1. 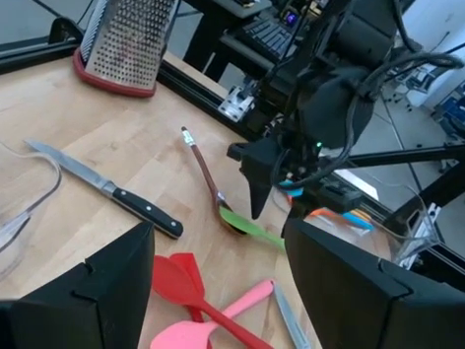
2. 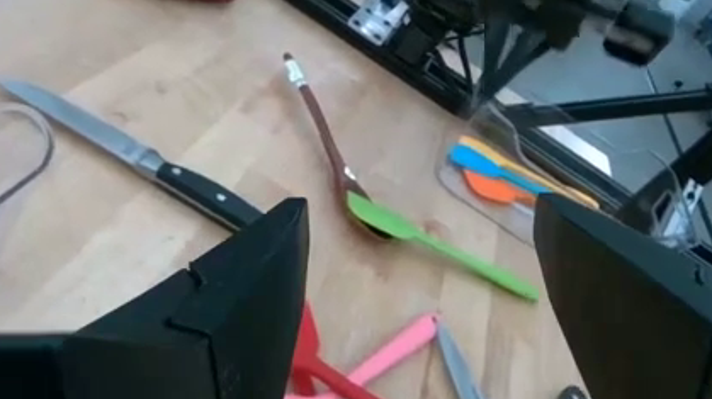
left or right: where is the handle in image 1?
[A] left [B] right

A

